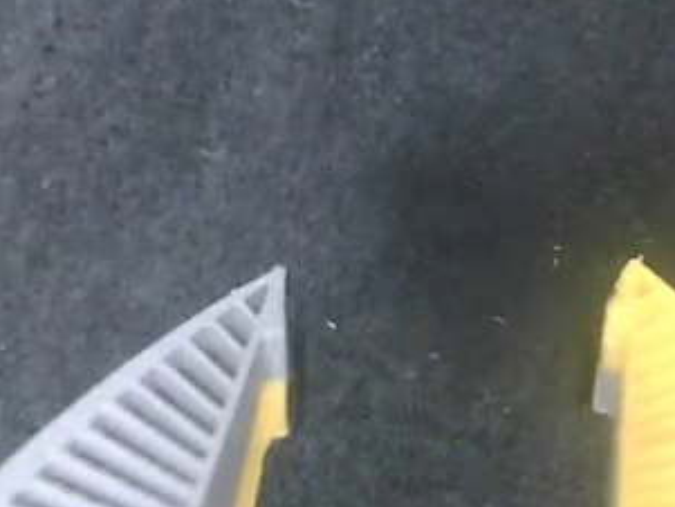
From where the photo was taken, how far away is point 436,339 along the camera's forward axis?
153 mm

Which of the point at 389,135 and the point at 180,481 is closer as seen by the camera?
the point at 180,481

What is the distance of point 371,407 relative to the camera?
15.7cm

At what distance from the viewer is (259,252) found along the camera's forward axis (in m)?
0.148

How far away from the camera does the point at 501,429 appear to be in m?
0.159

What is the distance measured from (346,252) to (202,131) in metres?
0.027

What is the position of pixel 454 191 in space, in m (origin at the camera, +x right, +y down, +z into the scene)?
(0.017, -0.009, 0.144)

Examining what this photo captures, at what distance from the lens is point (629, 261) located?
0.146 meters

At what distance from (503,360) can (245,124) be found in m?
0.052

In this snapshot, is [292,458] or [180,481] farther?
[292,458]

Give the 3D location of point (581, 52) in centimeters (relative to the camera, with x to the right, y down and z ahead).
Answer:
(3.3, -2.7, 13.6)

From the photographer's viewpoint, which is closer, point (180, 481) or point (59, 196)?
point (180, 481)

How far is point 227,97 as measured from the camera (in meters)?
0.138

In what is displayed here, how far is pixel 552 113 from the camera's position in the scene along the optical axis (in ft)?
0.457

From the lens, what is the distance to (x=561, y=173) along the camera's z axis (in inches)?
5.63

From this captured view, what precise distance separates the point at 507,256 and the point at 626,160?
2.2cm

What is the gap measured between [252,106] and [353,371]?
1.70 inches

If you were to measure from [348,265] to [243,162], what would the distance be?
0.022 m

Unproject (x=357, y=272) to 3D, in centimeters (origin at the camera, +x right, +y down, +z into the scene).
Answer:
(0.3, 0.3, 14.9)

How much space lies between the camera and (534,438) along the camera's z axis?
0.159m

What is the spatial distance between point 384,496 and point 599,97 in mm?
70
